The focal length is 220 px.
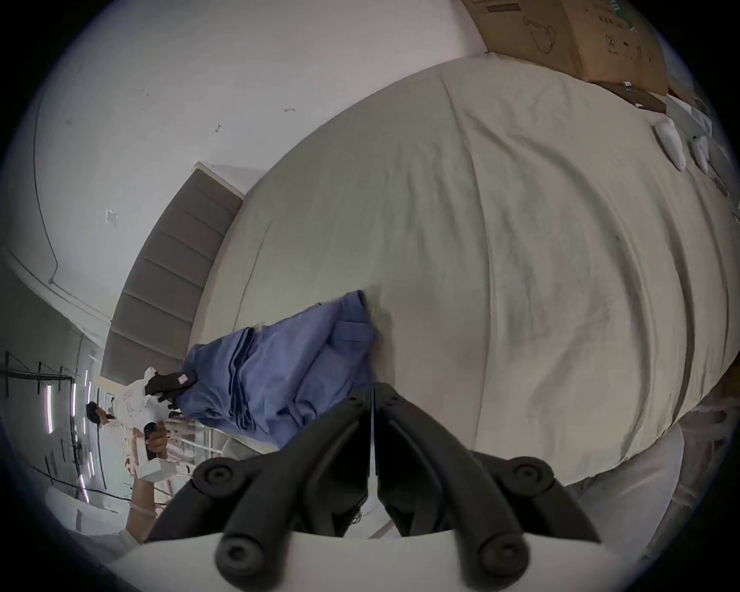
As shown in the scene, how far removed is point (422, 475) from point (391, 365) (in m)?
0.14

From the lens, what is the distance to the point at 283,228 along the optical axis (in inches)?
17.89

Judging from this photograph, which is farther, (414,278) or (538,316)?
(414,278)

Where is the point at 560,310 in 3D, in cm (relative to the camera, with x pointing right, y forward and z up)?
(15.0, 12.9, -1.1)

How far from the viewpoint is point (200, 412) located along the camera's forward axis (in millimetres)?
291

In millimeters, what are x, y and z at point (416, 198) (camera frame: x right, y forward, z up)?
(59, 258, 125)

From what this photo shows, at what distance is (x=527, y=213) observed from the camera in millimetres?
169

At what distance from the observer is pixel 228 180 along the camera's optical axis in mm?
1003

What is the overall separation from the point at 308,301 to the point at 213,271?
30.16 inches

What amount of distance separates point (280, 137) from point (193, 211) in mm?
566

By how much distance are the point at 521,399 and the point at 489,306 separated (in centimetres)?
8.0

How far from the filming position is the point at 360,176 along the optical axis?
360mm

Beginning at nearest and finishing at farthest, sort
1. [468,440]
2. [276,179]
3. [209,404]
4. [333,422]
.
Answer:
[333,422], [468,440], [209,404], [276,179]

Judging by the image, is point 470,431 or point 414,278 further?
point 414,278

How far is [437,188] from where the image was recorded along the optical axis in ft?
0.80

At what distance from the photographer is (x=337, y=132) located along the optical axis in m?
0.59

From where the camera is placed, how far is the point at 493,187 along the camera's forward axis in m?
0.20

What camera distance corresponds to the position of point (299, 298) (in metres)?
0.31

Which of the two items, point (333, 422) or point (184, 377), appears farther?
point (184, 377)

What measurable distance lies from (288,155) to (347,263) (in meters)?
0.93

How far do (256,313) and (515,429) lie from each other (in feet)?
1.36

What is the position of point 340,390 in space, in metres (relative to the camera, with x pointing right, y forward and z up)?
(-0.026, 0.179, -0.082)

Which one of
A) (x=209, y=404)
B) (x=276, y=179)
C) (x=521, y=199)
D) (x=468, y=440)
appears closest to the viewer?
(x=468, y=440)
